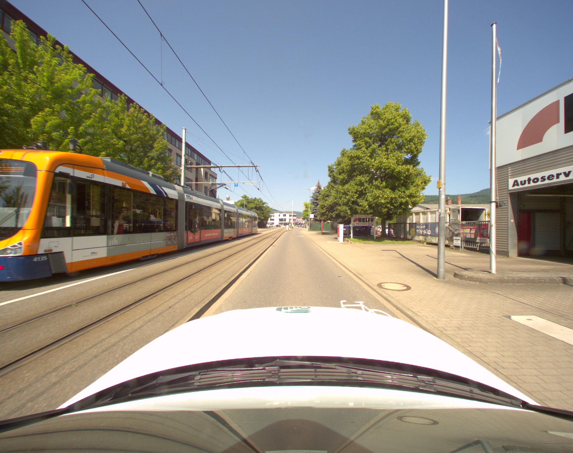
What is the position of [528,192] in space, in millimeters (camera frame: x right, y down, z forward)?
(11129, -1515, 10043)

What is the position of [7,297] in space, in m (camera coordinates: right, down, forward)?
(-5.07, 1.28, 3.84)

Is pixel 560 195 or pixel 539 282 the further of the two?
pixel 560 195

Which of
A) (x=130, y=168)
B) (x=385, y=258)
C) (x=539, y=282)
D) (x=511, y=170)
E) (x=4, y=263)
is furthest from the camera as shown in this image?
(x=511, y=170)

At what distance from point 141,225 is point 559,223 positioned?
19007 millimetres

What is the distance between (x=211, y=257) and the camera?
890cm

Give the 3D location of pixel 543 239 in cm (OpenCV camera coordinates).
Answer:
(1267, 70, 1071)

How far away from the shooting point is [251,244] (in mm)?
15199

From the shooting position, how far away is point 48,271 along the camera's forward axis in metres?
4.85

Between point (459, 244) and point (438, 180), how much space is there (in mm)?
9509

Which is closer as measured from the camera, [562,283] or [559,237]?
[562,283]

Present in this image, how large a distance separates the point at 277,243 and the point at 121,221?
40.8 ft

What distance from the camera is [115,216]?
6.46 metres

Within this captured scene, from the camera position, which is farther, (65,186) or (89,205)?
(89,205)

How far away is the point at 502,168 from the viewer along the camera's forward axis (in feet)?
33.7

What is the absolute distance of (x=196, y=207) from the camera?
38.9ft

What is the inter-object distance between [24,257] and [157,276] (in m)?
2.58

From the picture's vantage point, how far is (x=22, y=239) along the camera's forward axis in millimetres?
4722

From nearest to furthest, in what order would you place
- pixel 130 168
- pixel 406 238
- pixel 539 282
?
1. pixel 539 282
2. pixel 130 168
3. pixel 406 238

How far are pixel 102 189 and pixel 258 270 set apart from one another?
5.21 m

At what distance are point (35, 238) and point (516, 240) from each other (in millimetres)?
18940

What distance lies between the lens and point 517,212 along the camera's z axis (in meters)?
9.99

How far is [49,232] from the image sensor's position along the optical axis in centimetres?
487
